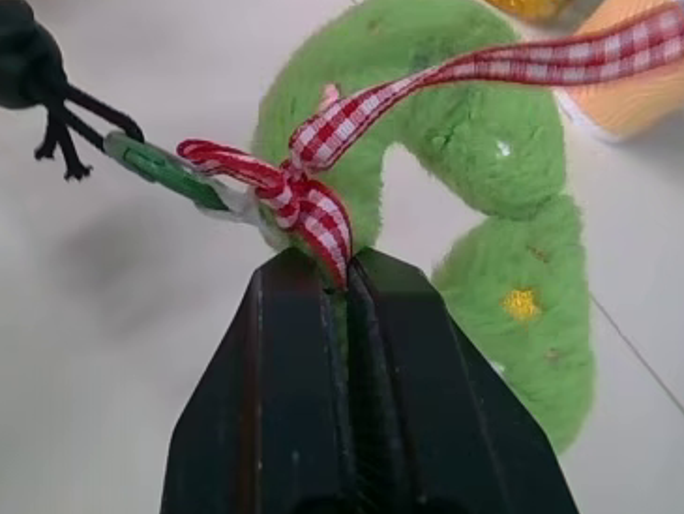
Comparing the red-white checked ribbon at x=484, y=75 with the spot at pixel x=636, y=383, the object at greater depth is the spot at pixel x=636, y=383.
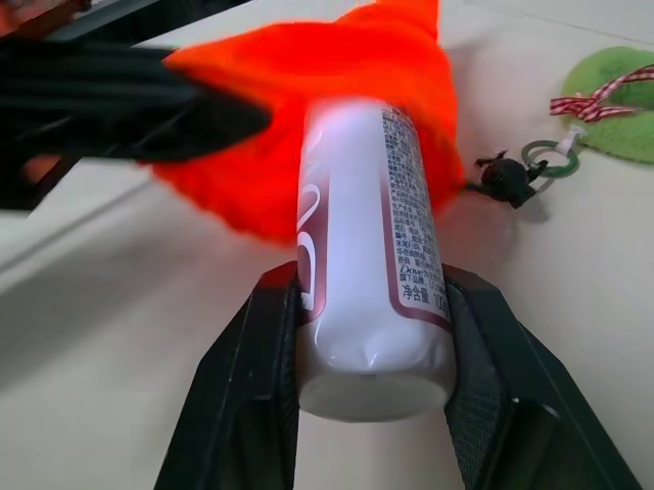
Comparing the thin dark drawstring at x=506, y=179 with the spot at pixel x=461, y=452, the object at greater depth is the thin dark drawstring at x=506, y=179.
